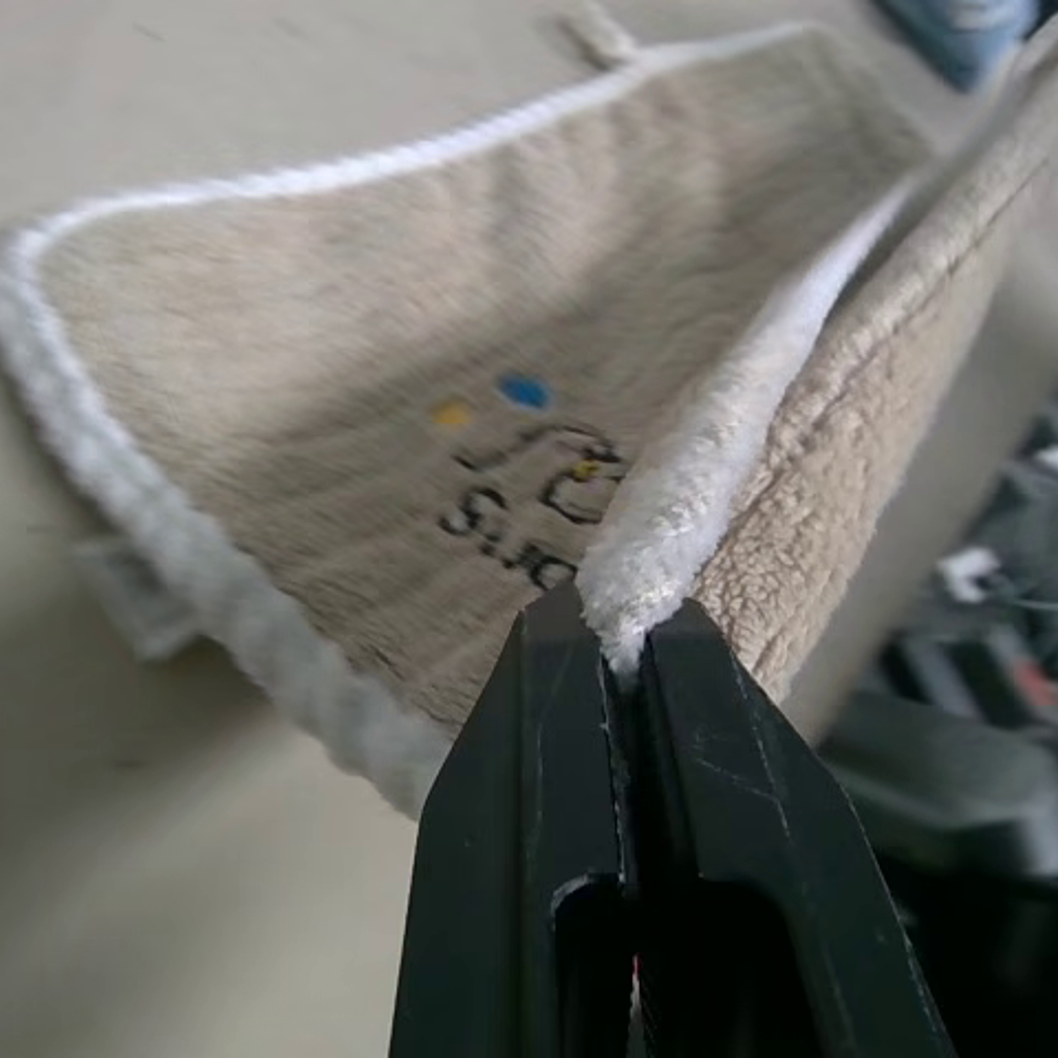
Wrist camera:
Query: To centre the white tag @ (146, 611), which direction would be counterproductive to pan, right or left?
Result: right
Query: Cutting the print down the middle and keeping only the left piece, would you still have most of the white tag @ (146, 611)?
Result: yes
